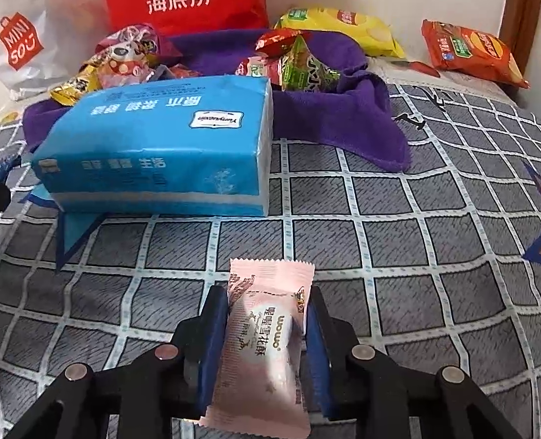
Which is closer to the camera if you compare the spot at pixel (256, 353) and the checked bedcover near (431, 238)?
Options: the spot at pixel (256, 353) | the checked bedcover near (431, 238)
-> the spot at pixel (256, 353)
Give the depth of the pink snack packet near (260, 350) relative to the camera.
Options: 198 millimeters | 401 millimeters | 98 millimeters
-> 98 millimeters
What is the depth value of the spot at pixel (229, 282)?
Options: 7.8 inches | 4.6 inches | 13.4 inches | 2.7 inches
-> 4.6 inches
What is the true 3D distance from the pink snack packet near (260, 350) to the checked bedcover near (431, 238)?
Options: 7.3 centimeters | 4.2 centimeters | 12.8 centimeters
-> 12.8 centimeters
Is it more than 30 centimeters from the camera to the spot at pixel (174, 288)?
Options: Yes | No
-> No
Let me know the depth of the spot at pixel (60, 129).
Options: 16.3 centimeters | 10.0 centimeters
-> 16.3 centimeters
